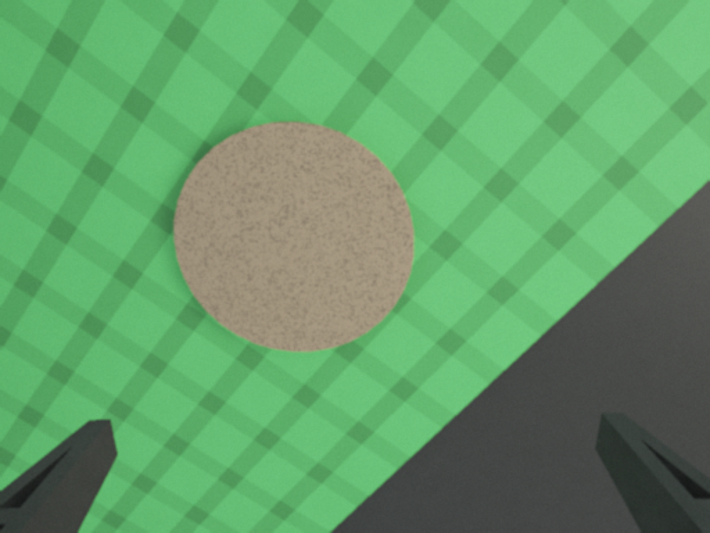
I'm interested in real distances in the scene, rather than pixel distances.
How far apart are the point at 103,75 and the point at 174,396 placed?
0.451ft

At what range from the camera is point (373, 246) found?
0.207 metres

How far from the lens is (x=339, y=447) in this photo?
248mm

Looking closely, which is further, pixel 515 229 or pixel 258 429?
pixel 258 429

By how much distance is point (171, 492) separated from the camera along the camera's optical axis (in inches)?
10.31

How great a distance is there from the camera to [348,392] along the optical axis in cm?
23.6

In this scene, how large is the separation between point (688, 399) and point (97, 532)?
0.294 metres

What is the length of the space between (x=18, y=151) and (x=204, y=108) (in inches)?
2.97

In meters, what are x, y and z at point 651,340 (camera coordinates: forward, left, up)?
(0.224, -0.125, -0.031)

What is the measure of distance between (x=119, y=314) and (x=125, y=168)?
0.064 m

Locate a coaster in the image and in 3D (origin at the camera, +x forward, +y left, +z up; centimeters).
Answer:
[294,236], at (20.7, 2.4, 1.2)

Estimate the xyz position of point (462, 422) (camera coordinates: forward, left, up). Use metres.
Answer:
(0.243, -0.049, -0.072)

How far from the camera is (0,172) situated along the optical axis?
20.6cm

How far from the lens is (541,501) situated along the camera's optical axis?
0.258 metres

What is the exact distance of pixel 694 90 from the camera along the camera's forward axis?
0.608 feet

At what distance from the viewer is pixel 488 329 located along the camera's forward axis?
222 millimetres

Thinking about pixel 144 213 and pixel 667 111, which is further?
pixel 144 213

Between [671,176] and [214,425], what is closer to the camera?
[671,176]
